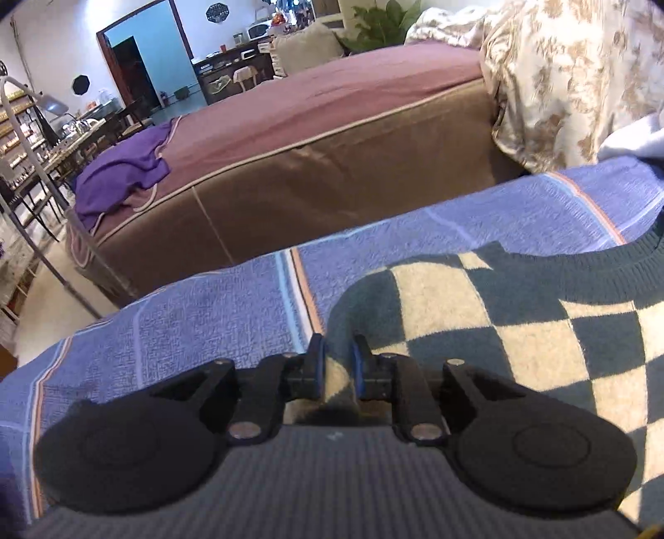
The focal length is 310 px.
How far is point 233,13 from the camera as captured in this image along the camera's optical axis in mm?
3137

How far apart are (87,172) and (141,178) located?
0.668 feet

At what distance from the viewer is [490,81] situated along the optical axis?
25.71 inches

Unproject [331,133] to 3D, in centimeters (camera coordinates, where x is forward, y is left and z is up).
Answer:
(57.8, 0.8, 26.8)

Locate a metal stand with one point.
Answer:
(41, 256)

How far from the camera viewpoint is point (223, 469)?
48mm

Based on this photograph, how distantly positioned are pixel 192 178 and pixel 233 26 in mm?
4459

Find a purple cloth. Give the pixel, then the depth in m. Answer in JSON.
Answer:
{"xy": [120, 174], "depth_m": 0.541}

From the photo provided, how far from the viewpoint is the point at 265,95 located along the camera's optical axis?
769 millimetres

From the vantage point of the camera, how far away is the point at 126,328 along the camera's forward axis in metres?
0.248

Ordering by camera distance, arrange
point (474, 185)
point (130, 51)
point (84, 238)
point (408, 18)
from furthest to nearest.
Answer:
1. point (130, 51)
2. point (408, 18)
3. point (474, 185)
4. point (84, 238)

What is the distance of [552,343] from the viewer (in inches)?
4.93

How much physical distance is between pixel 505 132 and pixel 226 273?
2.763ft

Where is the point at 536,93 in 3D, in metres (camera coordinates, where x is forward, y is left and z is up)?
(0.576, -0.515, 0.446)

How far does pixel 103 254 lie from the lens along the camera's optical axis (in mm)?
519

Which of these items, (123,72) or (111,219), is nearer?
(111,219)

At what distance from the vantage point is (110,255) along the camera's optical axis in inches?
20.73

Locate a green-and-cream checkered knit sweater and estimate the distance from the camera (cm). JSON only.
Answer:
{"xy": [498, 315], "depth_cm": 14.1}

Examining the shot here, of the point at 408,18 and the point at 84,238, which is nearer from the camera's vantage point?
the point at 84,238

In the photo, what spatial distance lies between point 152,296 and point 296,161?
0.395 meters

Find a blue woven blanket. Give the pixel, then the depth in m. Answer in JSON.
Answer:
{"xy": [199, 315], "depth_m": 0.250}
